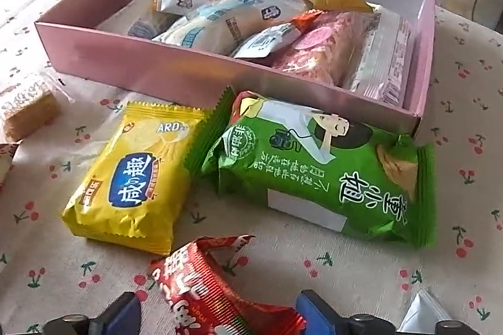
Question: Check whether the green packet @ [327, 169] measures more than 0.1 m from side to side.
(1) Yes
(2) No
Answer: 2

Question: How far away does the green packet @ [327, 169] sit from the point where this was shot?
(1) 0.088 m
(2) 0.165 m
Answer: 2

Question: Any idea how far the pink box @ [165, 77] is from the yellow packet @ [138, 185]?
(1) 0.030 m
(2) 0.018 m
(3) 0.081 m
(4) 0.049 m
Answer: 3

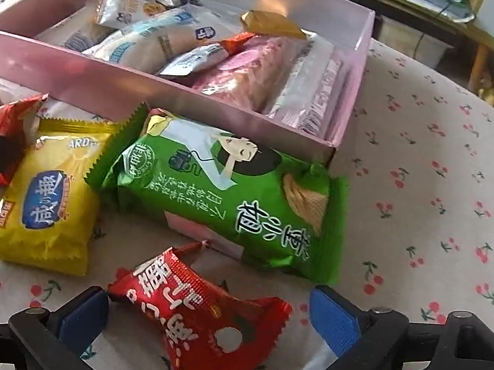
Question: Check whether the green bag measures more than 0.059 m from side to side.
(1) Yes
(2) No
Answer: 2

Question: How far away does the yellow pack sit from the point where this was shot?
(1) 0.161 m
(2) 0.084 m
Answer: 1

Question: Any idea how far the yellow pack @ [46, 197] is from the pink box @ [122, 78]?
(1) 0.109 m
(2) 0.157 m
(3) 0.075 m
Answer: 3

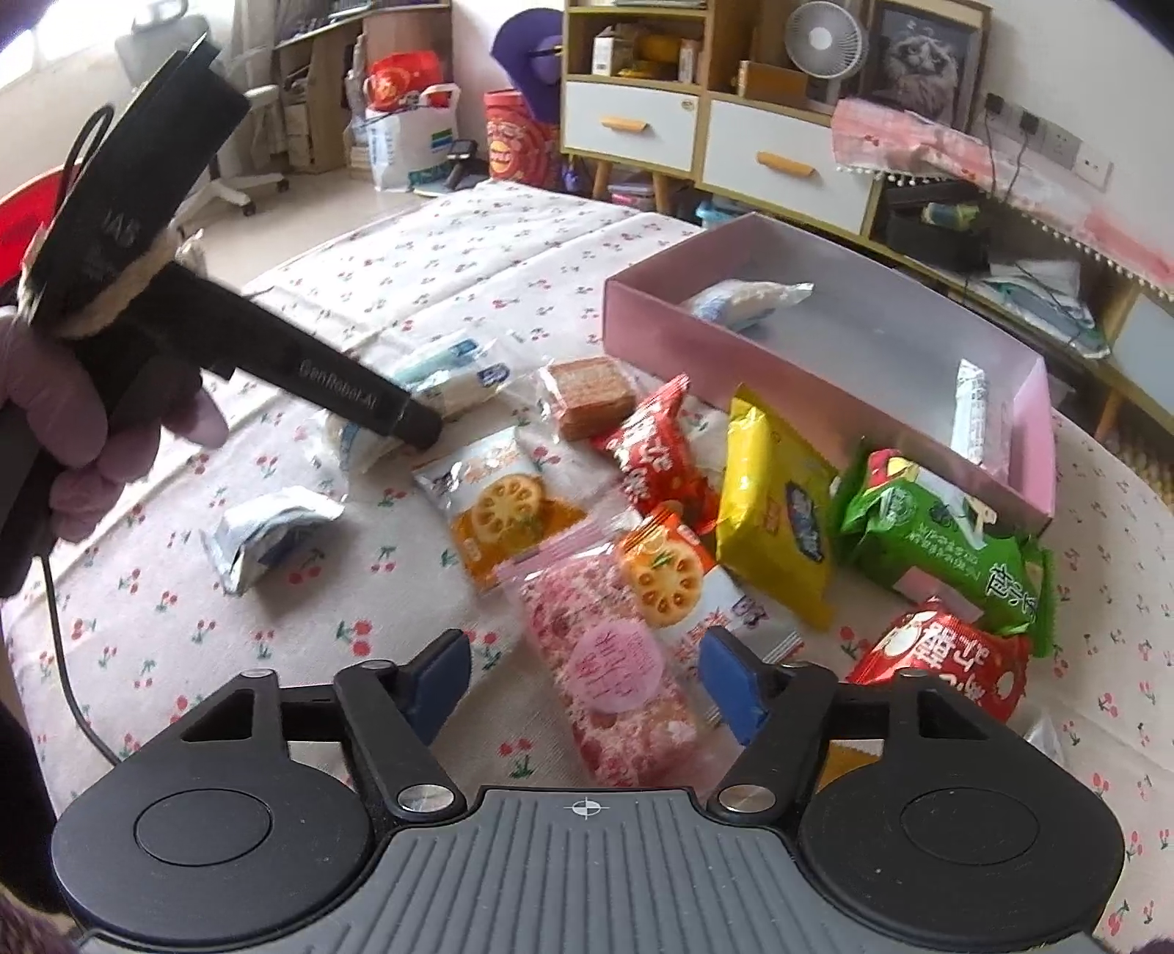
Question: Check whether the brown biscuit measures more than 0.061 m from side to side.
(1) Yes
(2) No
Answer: 2

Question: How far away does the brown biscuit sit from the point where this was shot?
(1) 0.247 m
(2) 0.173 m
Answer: 1

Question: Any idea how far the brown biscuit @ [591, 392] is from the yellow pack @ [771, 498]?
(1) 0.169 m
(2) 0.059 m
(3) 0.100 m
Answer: 3

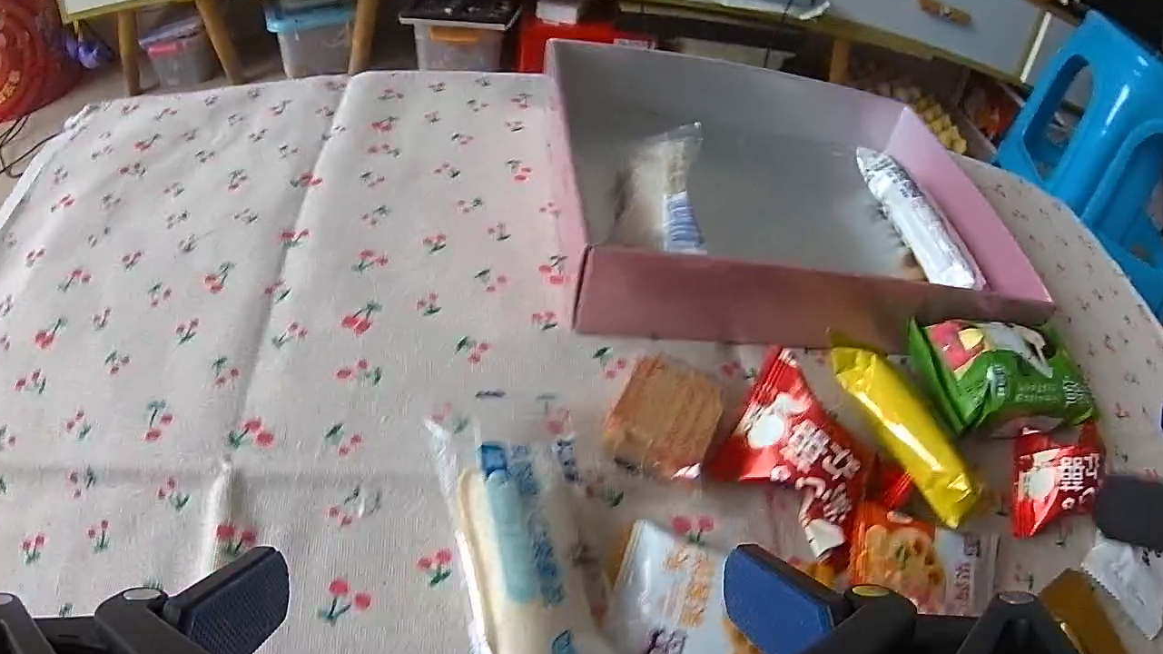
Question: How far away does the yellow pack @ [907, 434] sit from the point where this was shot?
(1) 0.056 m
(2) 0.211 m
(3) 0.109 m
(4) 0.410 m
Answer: 2

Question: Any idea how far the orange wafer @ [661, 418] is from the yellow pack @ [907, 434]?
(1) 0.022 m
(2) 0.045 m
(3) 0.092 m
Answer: 3

